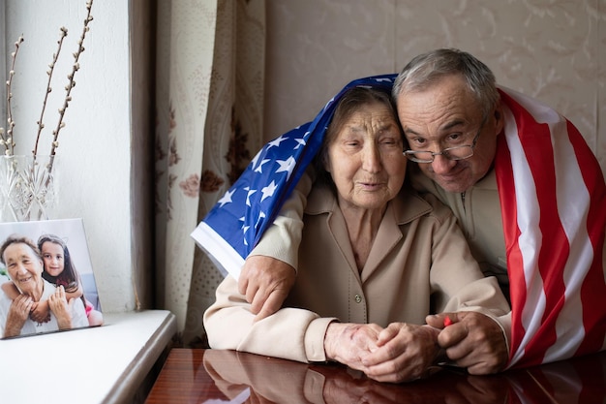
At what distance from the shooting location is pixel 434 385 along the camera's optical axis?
127 cm

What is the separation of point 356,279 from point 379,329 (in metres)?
0.32

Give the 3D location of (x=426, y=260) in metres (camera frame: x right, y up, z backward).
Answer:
(0.31, -0.15, -1.71)

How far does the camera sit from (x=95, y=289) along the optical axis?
5.21 feet

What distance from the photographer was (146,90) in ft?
6.33

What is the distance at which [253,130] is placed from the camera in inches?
85.3

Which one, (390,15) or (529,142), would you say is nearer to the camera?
(529,142)

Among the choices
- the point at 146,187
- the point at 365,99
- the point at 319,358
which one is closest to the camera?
the point at 319,358

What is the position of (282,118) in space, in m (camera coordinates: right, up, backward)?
(-0.07, 0.27, -2.21)

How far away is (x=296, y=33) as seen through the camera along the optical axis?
218 cm

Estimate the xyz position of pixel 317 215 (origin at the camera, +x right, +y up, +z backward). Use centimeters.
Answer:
(4, -3, -173)

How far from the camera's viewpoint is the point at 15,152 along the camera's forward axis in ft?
5.55

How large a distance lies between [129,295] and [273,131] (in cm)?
75

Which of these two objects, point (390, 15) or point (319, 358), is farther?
point (390, 15)

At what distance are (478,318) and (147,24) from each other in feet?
4.03

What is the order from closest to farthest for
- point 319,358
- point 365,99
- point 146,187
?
point 319,358, point 365,99, point 146,187

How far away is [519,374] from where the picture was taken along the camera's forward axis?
53.1 inches

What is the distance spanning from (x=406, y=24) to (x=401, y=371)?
1.28m

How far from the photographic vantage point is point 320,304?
5.54 feet

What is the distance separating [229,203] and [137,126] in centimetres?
35

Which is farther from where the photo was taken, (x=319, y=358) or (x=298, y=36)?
(x=298, y=36)

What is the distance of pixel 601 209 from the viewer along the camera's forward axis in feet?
5.07

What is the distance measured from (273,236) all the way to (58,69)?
687mm
